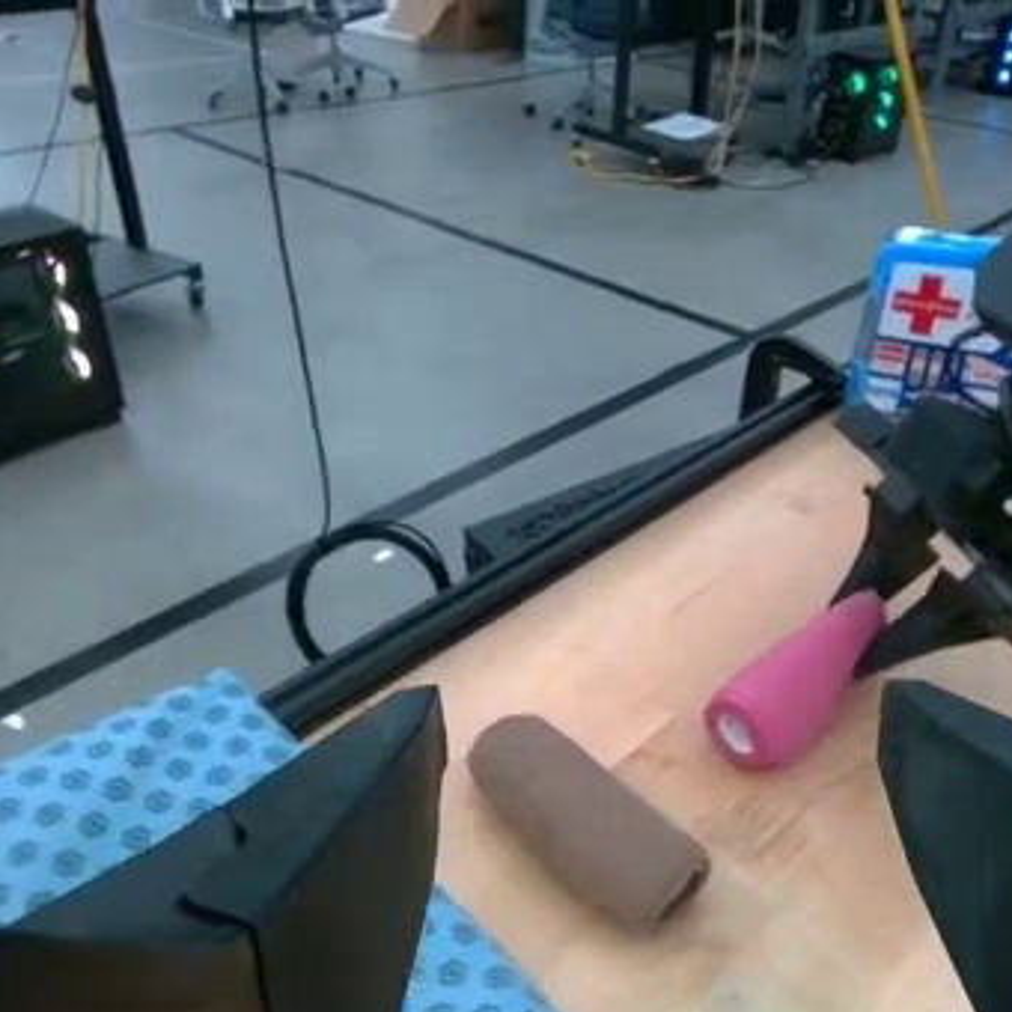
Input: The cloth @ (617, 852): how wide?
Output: about 4.3 centimetres
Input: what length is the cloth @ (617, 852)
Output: about 11.0 centimetres
